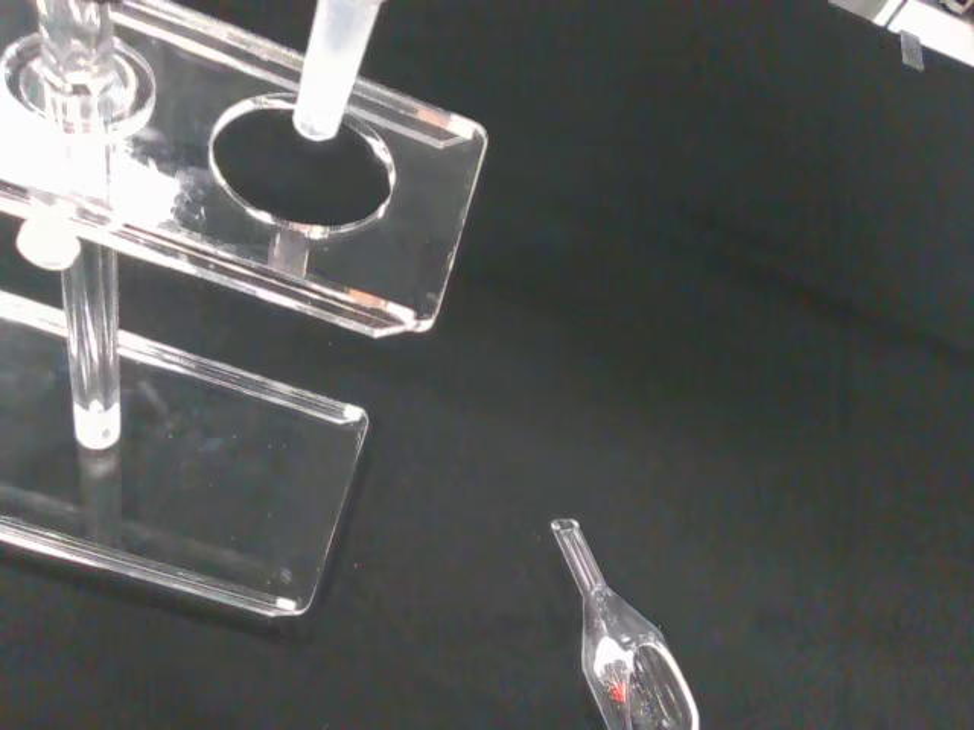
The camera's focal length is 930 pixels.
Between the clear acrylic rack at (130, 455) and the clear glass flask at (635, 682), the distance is 22.3 cm.
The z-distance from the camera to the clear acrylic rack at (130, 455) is 37.3 cm.
